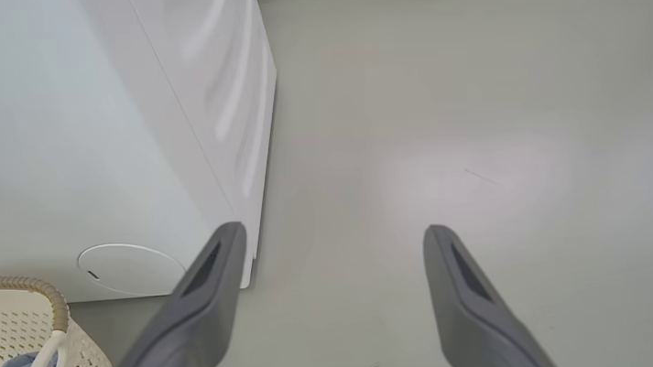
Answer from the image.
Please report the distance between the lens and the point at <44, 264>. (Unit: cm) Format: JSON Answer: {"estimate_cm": 41.6}
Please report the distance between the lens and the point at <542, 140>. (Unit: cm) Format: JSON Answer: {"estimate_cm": 53.7}
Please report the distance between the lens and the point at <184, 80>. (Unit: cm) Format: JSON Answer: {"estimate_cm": 34.9}
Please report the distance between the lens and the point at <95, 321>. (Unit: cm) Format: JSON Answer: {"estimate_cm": 47.5}
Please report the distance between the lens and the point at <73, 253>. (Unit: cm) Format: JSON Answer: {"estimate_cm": 40.1}
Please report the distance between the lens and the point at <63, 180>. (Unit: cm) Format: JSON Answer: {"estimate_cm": 32.8}
